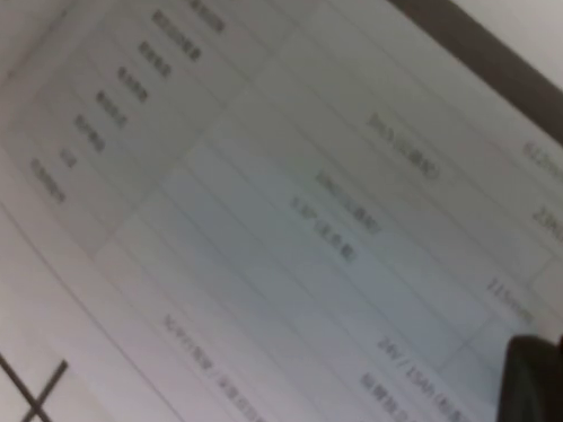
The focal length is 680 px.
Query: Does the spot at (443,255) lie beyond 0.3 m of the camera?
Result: no
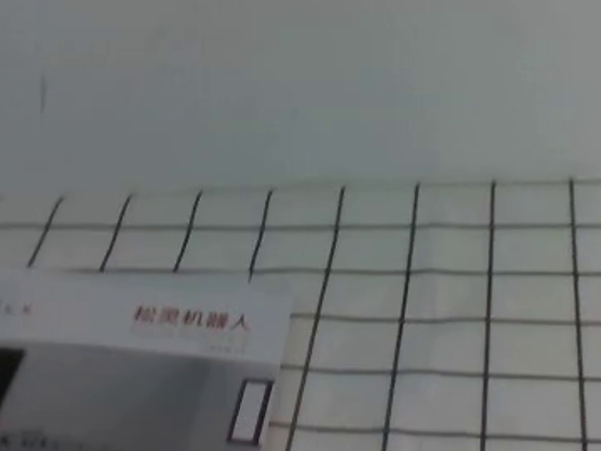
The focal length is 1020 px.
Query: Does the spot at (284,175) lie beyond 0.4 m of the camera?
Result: yes
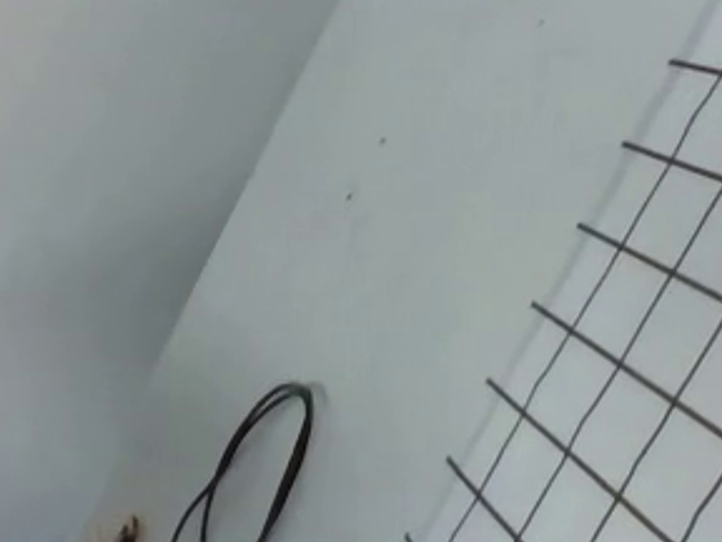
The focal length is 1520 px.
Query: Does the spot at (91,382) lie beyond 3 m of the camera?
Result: no
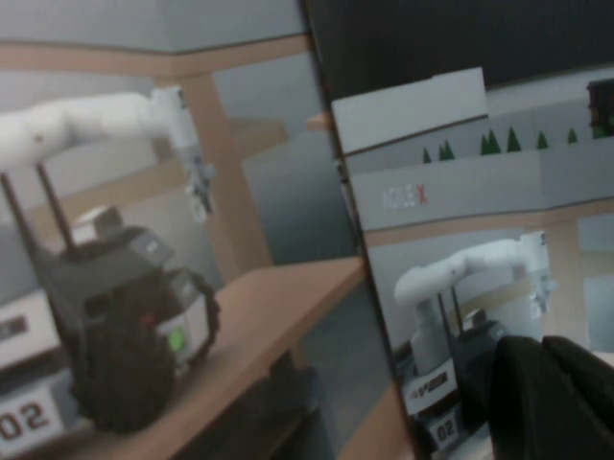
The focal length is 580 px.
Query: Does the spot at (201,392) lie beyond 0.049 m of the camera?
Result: yes
